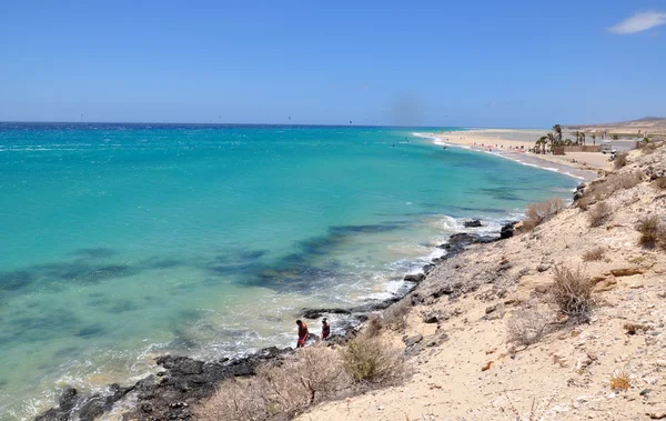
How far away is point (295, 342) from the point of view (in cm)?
1373

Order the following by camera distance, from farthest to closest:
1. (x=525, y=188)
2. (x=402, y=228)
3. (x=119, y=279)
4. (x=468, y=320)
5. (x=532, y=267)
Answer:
(x=525, y=188) > (x=402, y=228) > (x=119, y=279) > (x=532, y=267) > (x=468, y=320)

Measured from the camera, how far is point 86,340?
13.8 m

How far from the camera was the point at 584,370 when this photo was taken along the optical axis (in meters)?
6.45

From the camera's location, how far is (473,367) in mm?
8195

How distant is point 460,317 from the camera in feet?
38.7

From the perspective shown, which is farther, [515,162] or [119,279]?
[515,162]

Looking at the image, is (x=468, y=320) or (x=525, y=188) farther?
(x=525, y=188)

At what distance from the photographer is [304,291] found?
57.6 ft

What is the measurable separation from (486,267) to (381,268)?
18.6 feet

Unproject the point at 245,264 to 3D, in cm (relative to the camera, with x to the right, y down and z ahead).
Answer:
(-360, 225, 2042)

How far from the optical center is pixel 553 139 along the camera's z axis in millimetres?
79938

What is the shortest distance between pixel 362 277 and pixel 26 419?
11635 millimetres

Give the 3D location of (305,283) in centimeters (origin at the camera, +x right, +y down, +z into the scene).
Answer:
(-101, 272, 1834)

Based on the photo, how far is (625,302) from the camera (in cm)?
820

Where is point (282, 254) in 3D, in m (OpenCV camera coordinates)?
(-2.24, 1.97, 21.92)

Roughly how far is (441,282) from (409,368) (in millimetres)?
6957

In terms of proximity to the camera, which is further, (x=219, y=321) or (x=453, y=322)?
(x=219, y=321)

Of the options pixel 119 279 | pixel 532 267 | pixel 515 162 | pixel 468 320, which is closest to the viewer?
pixel 468 320

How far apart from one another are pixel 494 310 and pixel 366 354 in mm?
4091

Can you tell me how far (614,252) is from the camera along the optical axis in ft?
37.4

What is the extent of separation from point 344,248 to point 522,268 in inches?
426

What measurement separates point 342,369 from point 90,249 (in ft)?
59.1
